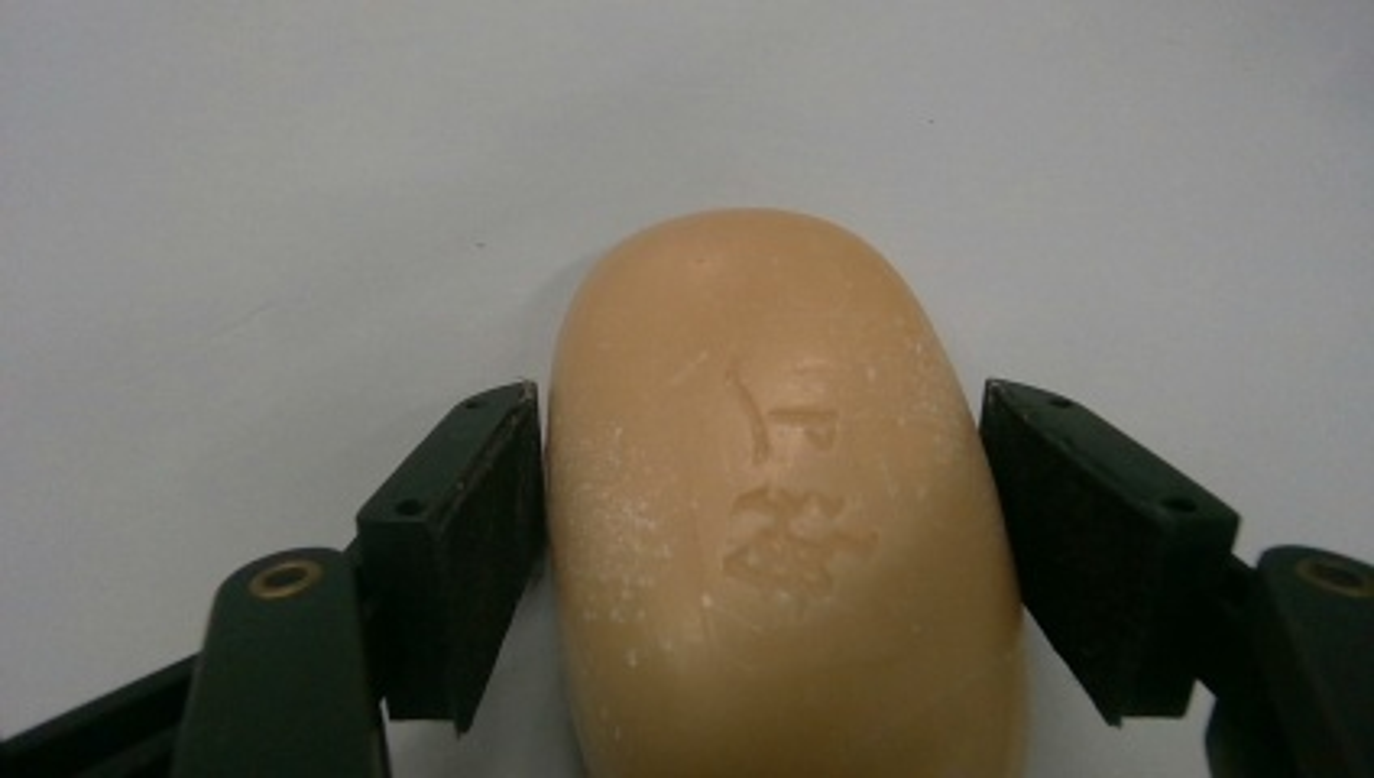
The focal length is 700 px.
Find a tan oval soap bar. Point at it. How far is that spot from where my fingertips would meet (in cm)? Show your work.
Where the fingertips would meet: pixel (750, 429), depth ≈ 11.2 cm
Tan oval soap bar: pixel (789, 604), depth ≈ 6.7 cm
Forward = object depth - fingertip depth = 6.7 - 11.2 = -4.5 cm
Right of the fingertips ≈ -0.1 cm
Down from the fingertips ≈ 1.4 cm
Distance = √(forward² + right² + down²) = √((-4.5)² + (-0.1)² + 1.4²) = 4.7 cm
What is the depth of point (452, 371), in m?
0.113
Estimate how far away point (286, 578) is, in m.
0.065
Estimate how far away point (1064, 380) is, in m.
0.115
